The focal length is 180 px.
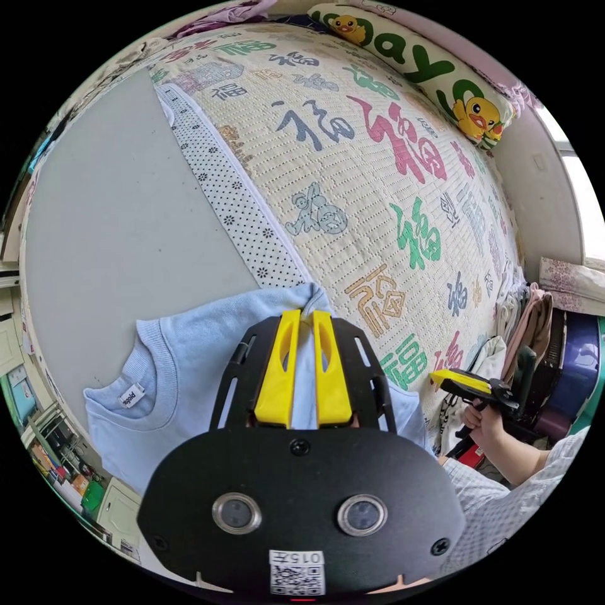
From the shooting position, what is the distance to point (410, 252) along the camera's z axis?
25.5cm

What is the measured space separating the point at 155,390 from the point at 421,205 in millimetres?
514

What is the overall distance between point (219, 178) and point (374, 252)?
0.766 ft

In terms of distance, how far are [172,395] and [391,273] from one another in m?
0.351

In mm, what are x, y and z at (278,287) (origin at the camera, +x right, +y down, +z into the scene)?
(-31, -24, 203)

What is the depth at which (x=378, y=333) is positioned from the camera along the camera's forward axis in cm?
25.7

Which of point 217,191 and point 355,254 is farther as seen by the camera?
point 355,254

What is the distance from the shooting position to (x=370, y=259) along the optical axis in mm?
239

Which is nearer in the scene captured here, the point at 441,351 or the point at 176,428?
the point at 176,428

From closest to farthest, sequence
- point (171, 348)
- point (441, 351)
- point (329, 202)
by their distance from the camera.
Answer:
point (171, 348), point (329, 202), point (441, 351)

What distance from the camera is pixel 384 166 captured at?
0.228 metres

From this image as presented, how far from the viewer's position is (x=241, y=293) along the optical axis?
0.186 metres

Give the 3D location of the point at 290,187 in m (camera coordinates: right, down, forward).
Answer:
(-0.018, -0.157, 0.198)

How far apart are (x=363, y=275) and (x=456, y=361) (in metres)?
0.371

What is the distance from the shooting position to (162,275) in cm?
16.4

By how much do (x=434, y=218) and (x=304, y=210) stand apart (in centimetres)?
26.9

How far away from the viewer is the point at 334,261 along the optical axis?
0.225 m

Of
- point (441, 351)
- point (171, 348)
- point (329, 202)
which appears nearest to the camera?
point (171, 348)

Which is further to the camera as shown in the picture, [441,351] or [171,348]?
[441,351]

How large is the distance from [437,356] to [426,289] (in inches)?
6.16

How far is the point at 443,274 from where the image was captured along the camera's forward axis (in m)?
0.285

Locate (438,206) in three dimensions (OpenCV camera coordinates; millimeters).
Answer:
(279, -213, 269)

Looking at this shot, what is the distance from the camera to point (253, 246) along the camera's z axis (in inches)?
7.54
